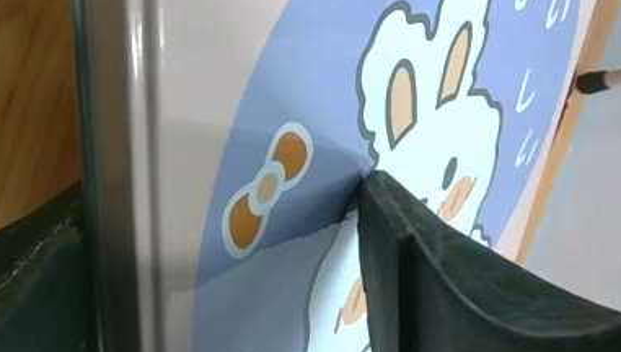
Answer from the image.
| farther one between pixel (414, 240) and pixel (356, 149) | pixel (356, 149) |
| camera-to-pixel (232, 209) distance | 4.4 inches |
| pixel (222, 123) distance to camera | 4.0 inches |
| pixel (535, 136) range from camera | 8.8 inches |
| spatial distance pixel (535, 136) to pixel (222, 123) | 5.8 inches |
| pixel (116, 245) ↔ pixel (356, 149) distance | 2.0 inches |
| farther from viewpoint pixel (116, 245) vs pixel (537, 20) | pixel (537, 20) |
| real distance pixel (537, 20) to pixel (414, 240) | 4.4 inches |
